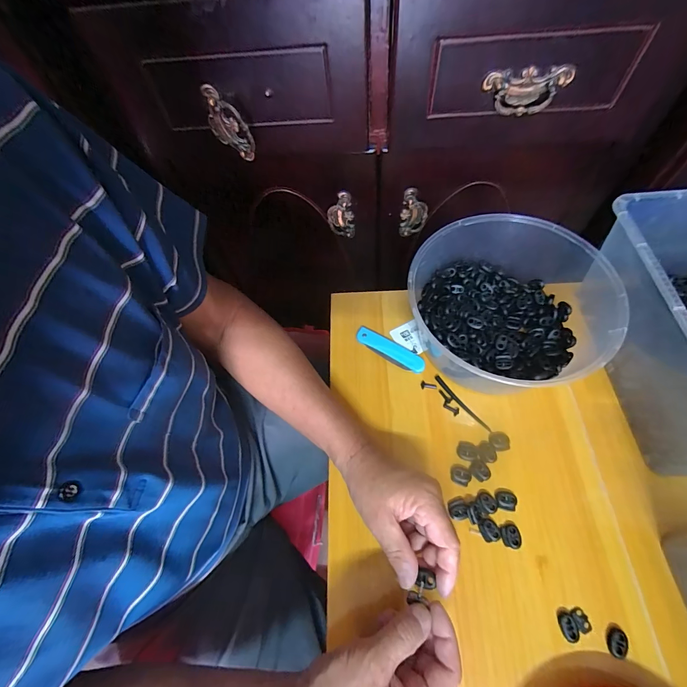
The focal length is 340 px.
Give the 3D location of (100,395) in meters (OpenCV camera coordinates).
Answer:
(-0.161, 0.034, 0.226)

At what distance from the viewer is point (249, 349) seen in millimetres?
384

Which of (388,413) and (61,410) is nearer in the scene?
(61,410)

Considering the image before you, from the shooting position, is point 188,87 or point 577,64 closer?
point 577,64

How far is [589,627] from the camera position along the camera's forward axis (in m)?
0.315

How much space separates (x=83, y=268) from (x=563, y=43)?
46.6cm

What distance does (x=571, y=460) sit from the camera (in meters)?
0.380

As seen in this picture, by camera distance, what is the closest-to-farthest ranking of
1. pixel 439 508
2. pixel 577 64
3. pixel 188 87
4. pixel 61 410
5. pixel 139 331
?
pixel 61 410
pixel 139 331
pixel 439 508
pixel 577 64
pixel 188 87

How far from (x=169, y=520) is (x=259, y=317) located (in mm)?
216

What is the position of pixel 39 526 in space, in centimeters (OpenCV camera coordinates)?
(-17.1, 10.3, 19.3)

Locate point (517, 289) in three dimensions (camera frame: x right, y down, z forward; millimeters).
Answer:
(244, -76, 479)

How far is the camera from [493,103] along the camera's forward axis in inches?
14.85

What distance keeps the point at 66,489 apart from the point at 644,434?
0.530 meters

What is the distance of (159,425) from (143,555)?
10.5cm

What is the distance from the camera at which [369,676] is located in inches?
9.68

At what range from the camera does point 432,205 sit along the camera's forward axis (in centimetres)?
51.6

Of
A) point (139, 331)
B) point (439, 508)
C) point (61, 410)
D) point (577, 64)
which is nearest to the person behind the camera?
point (61, 410)

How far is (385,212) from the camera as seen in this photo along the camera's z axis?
54.2 centimetres

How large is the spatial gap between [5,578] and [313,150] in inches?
18.96

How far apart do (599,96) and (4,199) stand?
53.3 centimetres

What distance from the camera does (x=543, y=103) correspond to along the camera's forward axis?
37.2 centimetres

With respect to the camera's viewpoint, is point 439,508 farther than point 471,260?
No

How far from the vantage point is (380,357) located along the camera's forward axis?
17.93 inches
